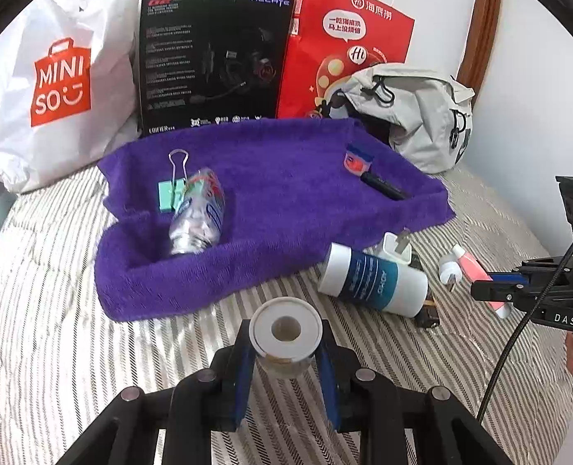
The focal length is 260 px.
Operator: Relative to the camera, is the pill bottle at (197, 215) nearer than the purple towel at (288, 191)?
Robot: Yes
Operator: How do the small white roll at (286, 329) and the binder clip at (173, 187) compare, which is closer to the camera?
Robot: The small white roll
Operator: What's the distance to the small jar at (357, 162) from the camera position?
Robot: About 0.30 meters
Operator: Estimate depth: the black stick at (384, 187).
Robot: About 0.28 meters
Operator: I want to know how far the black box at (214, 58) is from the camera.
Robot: About 0.28 meters
